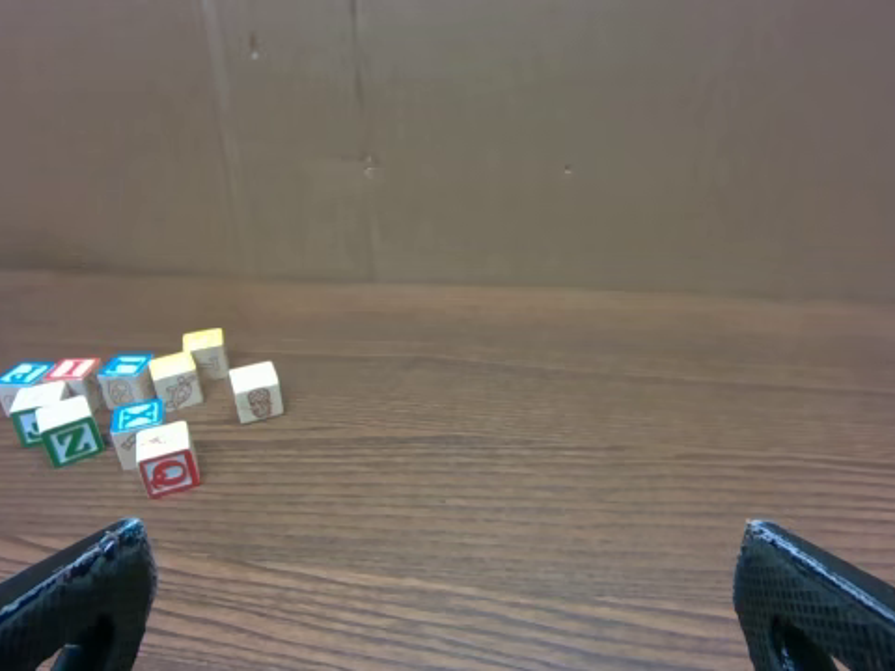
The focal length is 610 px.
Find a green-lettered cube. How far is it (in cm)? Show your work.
Position in the image: (69, 437)
Opposite edges: (59, 403), (79, 459)
Span in the image = √((79 − 59)² + (459 − 403)²) = 59 px
Actual span ≈ 3.9 cm
Depth = focal length × actual span ÷ span in the image = 610 × 3.9 ÷ 59 = 40.3 cm
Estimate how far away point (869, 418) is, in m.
0.414
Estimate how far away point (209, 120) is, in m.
0.599
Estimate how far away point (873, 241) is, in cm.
55.2
